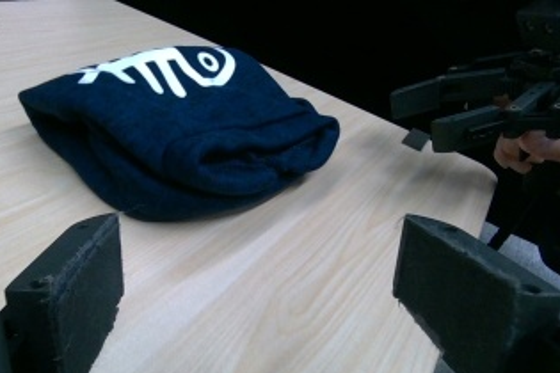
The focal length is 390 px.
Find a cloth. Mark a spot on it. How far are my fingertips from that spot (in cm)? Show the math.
Where the fingertips would meet: pixel (258, 238), depth ≈ 11.4 cm
Cloth: pixel (175, 125), depth ≈ 23.0 cm
Forward = object depth − fingertip depth = 23.0 − 11.4 = 11.6 cm
Right of the fingertips ≈ -4.0 cm
Down from the fingertips ≈ -6.0 cm
Straight-line distance = √(forward² + right² + down²) = √(11.6² + (-4.0)² + (-6.0)²) = 13.7 cm
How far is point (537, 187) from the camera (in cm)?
31.5
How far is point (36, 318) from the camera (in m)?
0.064
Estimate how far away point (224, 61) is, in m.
0.336
